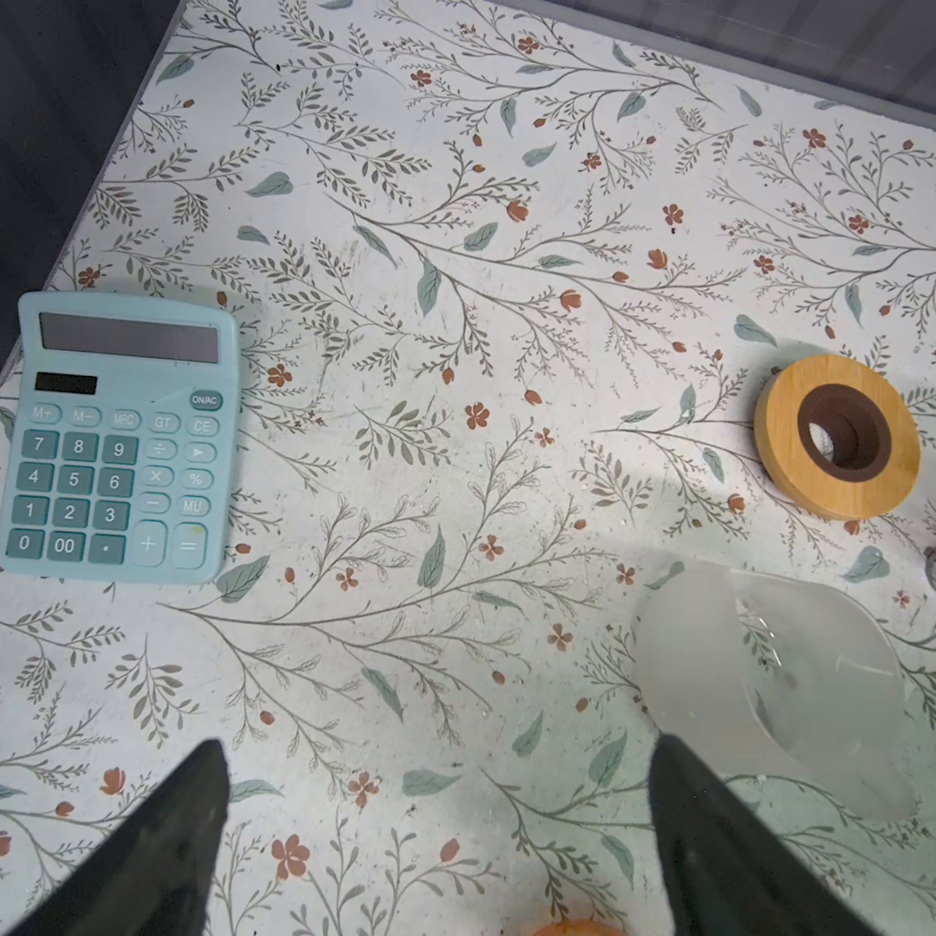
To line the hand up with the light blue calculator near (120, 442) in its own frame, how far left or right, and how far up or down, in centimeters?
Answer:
left: 17.2 / down: 3.1
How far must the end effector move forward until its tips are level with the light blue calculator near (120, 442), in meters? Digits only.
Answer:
0.208
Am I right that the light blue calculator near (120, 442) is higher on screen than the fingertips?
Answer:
yes
